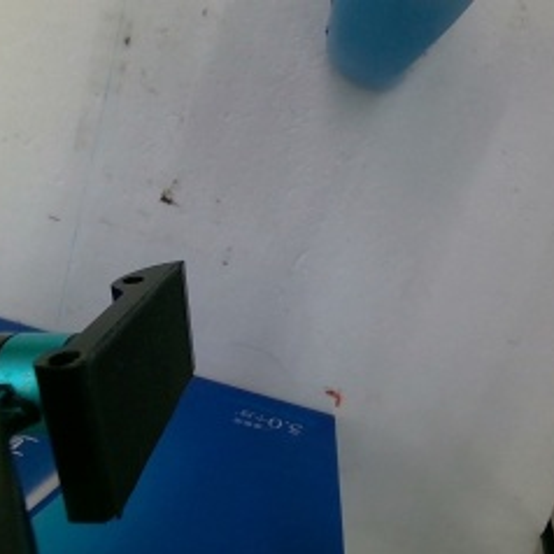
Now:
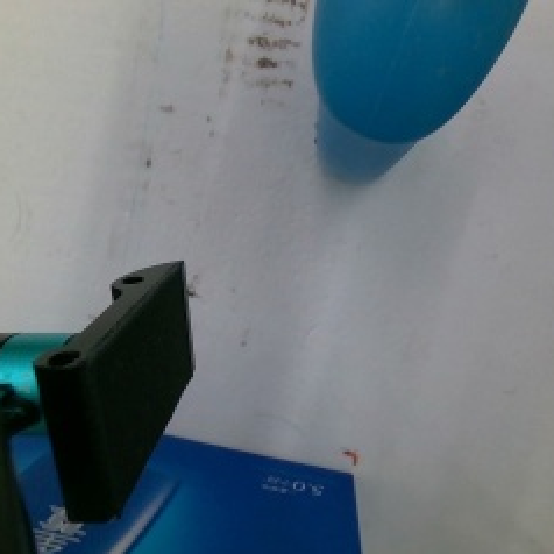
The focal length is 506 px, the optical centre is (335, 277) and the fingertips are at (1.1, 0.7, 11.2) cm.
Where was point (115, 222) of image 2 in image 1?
[84, 108]
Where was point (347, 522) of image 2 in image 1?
[326, 465]
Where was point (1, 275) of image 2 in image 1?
out of view
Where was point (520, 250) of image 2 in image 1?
[544, 186]
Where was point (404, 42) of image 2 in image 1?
out of view
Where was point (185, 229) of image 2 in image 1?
[166, 124]
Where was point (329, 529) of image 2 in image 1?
[305, 471]
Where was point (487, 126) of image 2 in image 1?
[525, 37]
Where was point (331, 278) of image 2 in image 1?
[330, 197]
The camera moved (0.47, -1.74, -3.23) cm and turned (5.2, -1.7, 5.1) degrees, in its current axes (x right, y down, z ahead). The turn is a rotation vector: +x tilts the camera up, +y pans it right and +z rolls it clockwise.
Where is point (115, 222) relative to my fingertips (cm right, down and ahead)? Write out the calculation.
Same point in image 1: (84, 108)
Lens distortion: small
Corrected for the turn = (84, 108) rotated by (-5.2, 1.7, -5.1) degrees = (97, 181)
Parallax in y = 181 − 222 = -41 px
Pixels from centre = 181 − 277 = -96 px
Depth = (focal length × move down − pixels from centre × move ahead) ÷ parallax = (506 × (-1.74) − (-96) × (-3.23)) ÷ (-41) = (-880.44 − 310.08) ÷ (-41) = -1190.52 ÷ (-41) = 29.0 cm
Right of the camera = (x − centre x) × depth ÷ focal length = (115 − 335) × 29.0 ÷ 506 = -12.6 cm
Down from the camera = (y − centre y) × depth ÷ focal length = (222 − 277) × 29.0 ÷ 506 = -3.2 cm
From the fingertips = (right, down, depth) − fingertips = (-12.6, -3.2, 29.0) − (1.1, 0.7, 11.2) = (-13.7, -3.9, 17.8) cm
Between the fingers? no
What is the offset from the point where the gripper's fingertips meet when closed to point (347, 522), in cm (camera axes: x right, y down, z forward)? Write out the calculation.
Same point in image 1: (326, 465)
Lens distortion: small
Corrected for the turn = (326, 465) rotated by (-5.2, 1.7, -5.1) degrees = (360, 519)
Parallax in x = 360 − 347 = 13 px
Pixels from centre = 360 − 335 = 25 px
Depth = (focal length × move right − pixels from centre × move ahead) ÷ parallax = (506 × 0.47 − 25 × (-3.23)) ÷ 13 = (237.82 − (-80.75)) ÷ 13 = 318.57 ÷ 13 = 24.5 cm
Right of the camera = (x − centre x) × depth ÷ focal length = (347 − 335) × 24.5 ÷ 506 = 0.6 cm
Down from the camera = (y − centre y) × depth ÷ focal length = (522 − 277) × 24.5 ÷ 506 = 11.9 cm
From the fingertips = (right, down, depth) − fingertips = (0.6, 11.9, 24.5) − (1.1, 0.7, 11.2) = (-0.5, 11.2, 13.3) cm
Between the fingers? no
